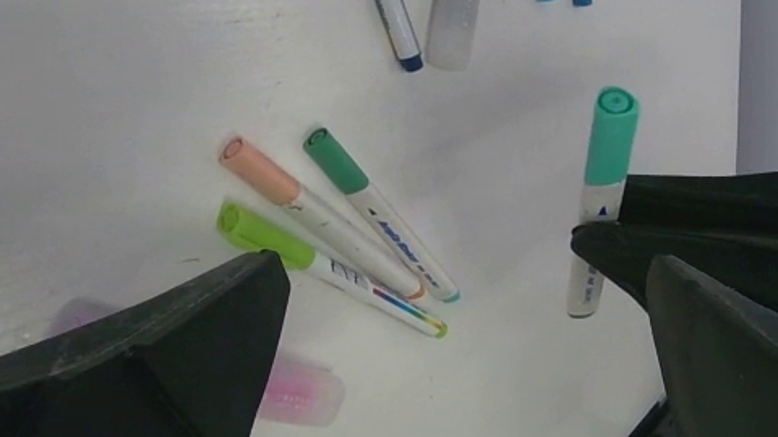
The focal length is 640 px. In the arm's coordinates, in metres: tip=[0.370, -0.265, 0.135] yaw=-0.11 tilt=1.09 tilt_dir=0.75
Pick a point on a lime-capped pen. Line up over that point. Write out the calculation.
Lime-capped pen: at (247, 230)
Going straight down, the gripper lands at: (201, 204)
Error right in the image ≈ 0.013 m
Error up in the image ≈ -0.011 m
Image right, in the arm's axes = (cos(yaw), sin(yaw)) = (cos(-0.11), sin(-0.11)) = (0.994, -0.110)
Image up, in the arm's axes = (-sin(yaw), cos(yaw)) = (0.110, 0.994)
Move = error right × image right + error up × image up = 0.013 × (0.994, -0.110) + (-0.011) × (0.110, 0.994) = (0.012, -0.012) m
New position = tip + move = (0.370, -0.265) + (0.012, -0.012) = (0.382, -0.277) m
Length of the move = √(0.012² + (-0.012)²) = 0.017 m
Lined up before the move (within 0.02 m)? 0.017 < 0.02, so yes
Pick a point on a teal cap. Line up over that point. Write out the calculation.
Teal cap: at (615, 120)
Going straight down, the gripper lands at: (201, 204)
Error right in the image ≈ 0.043 m
Error up in the image ≈ 0.033 m
Image right, in the arm's axes = (cos(yaw), sin(yaw)) = (cos(-0.11), sin(-0.11)) = (0.994, -0.110)
Image up, in the arm's axes = (-sin(yaw), cos(yaw)) = (0.110, 0.994)
Move = error right × image right + error up × image up = 0.043 × (0.994, -0.110) + 0.033 × (0.110, 0.994) = (0.046, 0.028) m
New position = tip + move = (0.370, -0.265) + (0.046, 0.028) = (0.416, -0.237) m
Length of the move = √(0.046² + 0.028²) = 0.054 m
Lined up before the move (within 0.02 m)? 0.054 ≥ 0.02, so no
